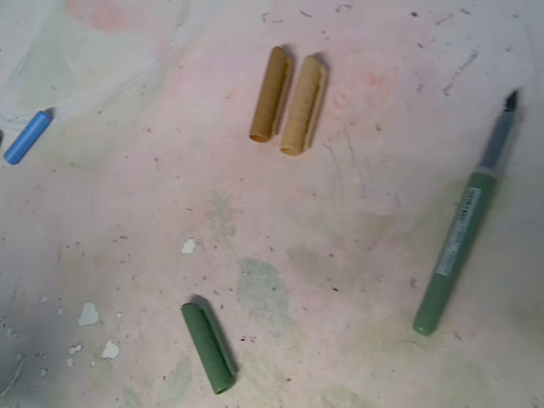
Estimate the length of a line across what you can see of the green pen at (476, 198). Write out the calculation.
Actual size ≈ 12.0 cm
Edges: (419, 332), (518, 100)
Size in pixels = √((518 − 419)² + (332 − 100)²) = 252 px
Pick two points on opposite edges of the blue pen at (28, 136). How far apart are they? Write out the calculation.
Actual size ≈ 6.2 cm
Edges: (8, 162), (49, 110)
Size in pixels = √((49 − 8)² + (162 − 110)²) = 66 px
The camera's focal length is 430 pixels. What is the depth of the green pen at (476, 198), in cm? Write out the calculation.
Depth = focal length × actual size / size in pixels = 430 × 12.0 / 252 = 20.5 cm
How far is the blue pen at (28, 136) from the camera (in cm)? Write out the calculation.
Depth = focal length × actual size / size in pixels = 430 × 6.2 / 66 = 40.4 cm
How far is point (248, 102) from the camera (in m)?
0.300
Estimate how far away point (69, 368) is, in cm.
33.8
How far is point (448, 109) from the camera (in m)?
0.236
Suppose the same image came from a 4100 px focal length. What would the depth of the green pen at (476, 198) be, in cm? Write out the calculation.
Depth = focal length × actual size / size in pixels = 4100 × 12.0 / 252 = 195.2 cm
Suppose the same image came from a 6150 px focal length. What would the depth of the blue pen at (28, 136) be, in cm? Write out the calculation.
Depth = focal length × actual size / size in pixels = 6150 × 6.2 / 66 = 577.7 cm
